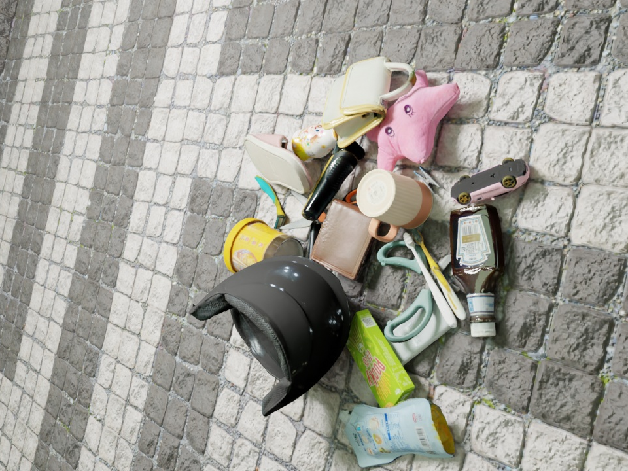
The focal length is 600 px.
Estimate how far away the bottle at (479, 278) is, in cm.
90.1
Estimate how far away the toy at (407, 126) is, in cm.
99.1
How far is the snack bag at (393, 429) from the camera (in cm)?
95.2
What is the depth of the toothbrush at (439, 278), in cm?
93.6
